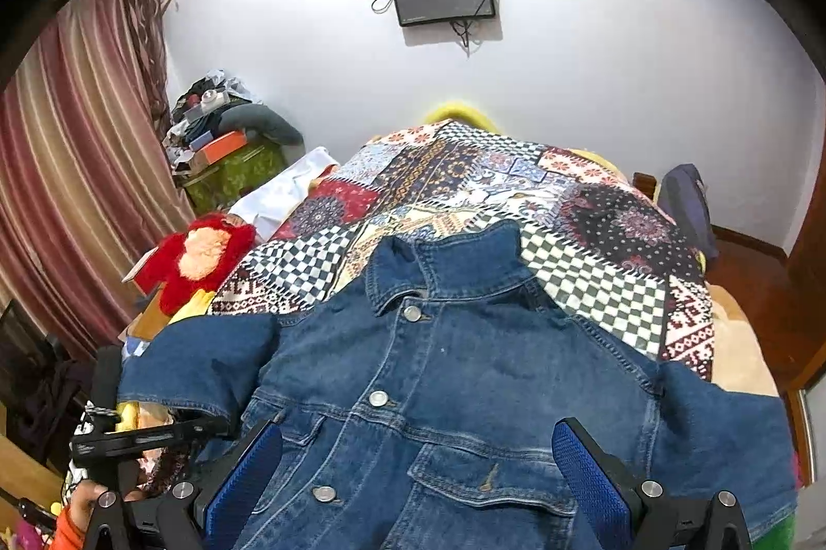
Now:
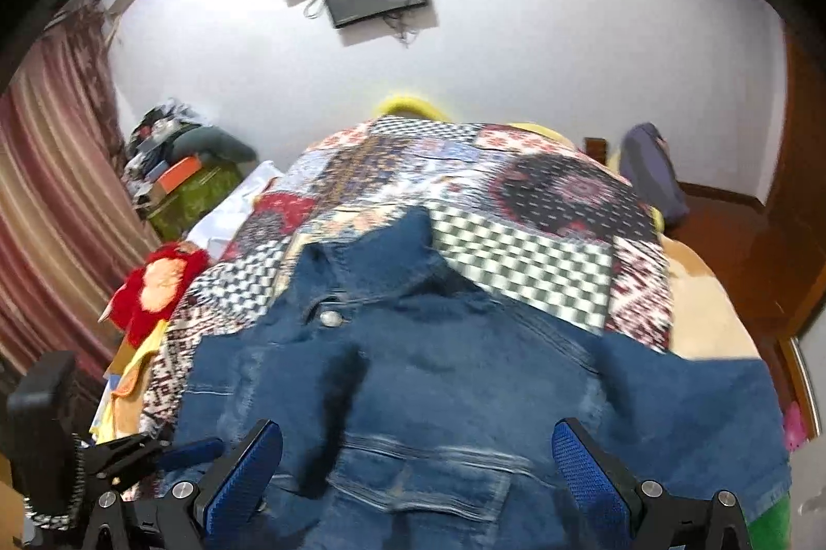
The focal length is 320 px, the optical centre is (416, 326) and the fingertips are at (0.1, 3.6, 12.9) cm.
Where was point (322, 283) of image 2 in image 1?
[404, 278]
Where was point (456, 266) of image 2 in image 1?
[541, 283]
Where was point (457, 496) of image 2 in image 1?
[545, 493]
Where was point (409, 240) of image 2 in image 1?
[501, 250]
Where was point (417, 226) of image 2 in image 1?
[510, 238]
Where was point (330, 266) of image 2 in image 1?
[411, 262]
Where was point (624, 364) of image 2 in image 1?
[681, 388]
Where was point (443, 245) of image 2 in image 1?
[522, 259]
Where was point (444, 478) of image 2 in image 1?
[529, 477]
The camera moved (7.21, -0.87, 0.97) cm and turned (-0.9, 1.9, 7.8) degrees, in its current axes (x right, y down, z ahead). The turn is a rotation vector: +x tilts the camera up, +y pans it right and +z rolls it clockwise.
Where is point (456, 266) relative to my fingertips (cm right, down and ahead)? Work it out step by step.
Same point in image 1: (541, 283)
Lens distortion: too large to triangulate
Depth by eye: about 32.8 cm
Right of the camera = (x - centre x) * depth / focal length = (456 - 416) * 32.8 / 320 = 4.1 cm
Down from the camera = (y - centre y) * depth / focal length = (266 - 326) * 32.8 / 320 = -6.1 cm
From the fingertips = (right, down, depth) - fingertips = (4.1, -6.1, 32.8) - (0.1, 3.6, 12.9) = (4.0, -9.7, 19.9) cm
Between the fingers? no
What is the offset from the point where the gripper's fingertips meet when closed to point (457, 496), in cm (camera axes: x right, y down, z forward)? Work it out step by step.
Same point in image 1: (545, 493)
Lens distortion: too large to triangulate
Depth by eye: about 18.4 cm
Right of the camera: about 2.6 cm
Down from the camera: about 11.0 cm
From the fingertips = (right, down, depth) - fingertips = (2.6, 11.0, 18.4) - (0.1, 3.6, 12.9) = (2.5, 7.4, 5.5) cm
Between the fingers? no
